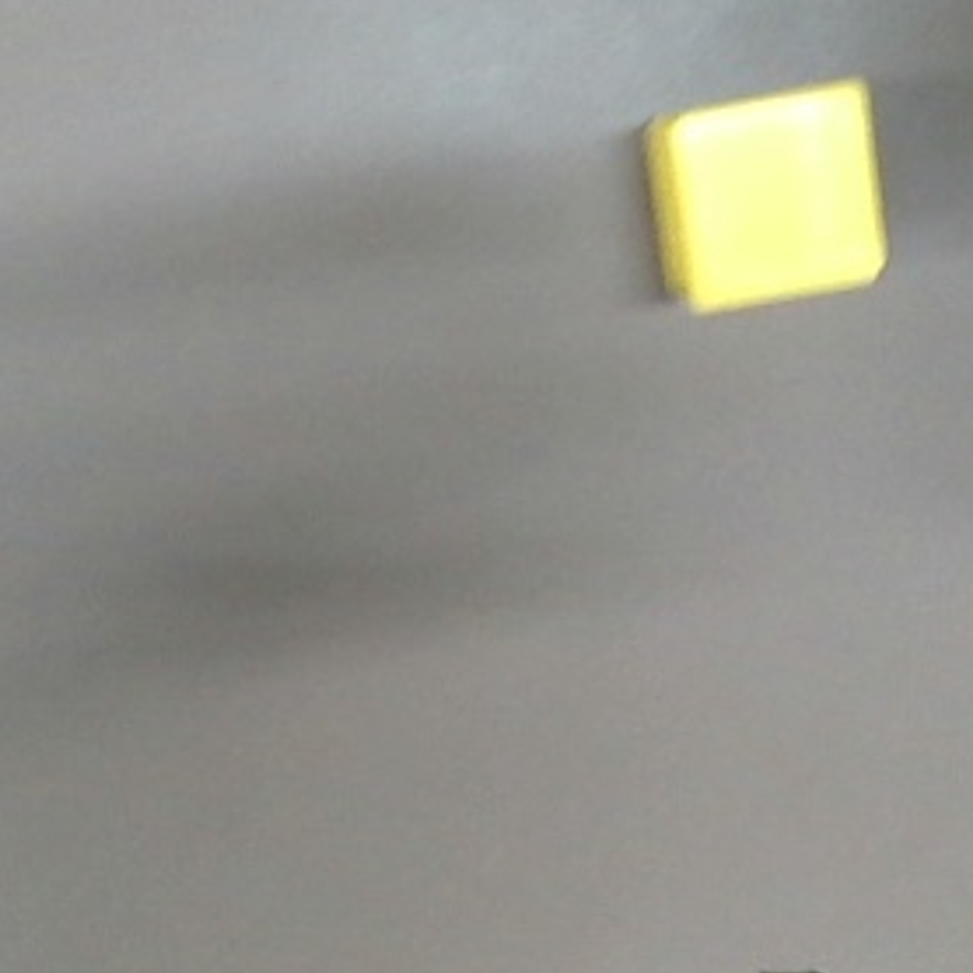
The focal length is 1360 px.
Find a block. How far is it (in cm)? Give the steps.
Pixel: (764, 187)
Edges: (752, 100), (786, 300)
Apparent size = √((786 - 752)² + (300 - 100)²) = 203 px
Physical size ≈ 5.2 cm
Depth = focal length × physical size / apparent size = 1360 × 5.2 / 203 = 34.8 cm
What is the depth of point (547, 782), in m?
0.445
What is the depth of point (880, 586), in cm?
42.5
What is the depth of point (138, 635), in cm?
43.5
